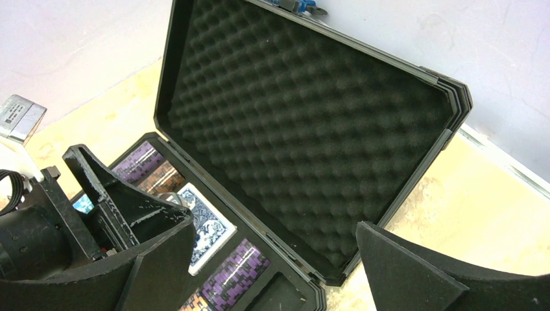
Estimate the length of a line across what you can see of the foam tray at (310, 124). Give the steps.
True size ≈ 21.6 cm
Edges: (252, 225), (332, 31)
Size in pixels = √((332 − 252)² + (225 − 31)²) = 210 px
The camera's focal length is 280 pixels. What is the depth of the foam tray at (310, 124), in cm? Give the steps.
Distance from the camera = focal length × true size / size in pixels = 280 × 21.6 / 210 = 28.8 cm
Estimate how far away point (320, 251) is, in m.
0.29
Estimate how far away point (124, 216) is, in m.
0.21
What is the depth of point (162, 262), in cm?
10.4
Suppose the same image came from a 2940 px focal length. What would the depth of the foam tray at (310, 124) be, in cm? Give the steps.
Distance from the camera = focal length × true size / size in pixels = 2940 × 21.6 / 210 = 302.4 cm
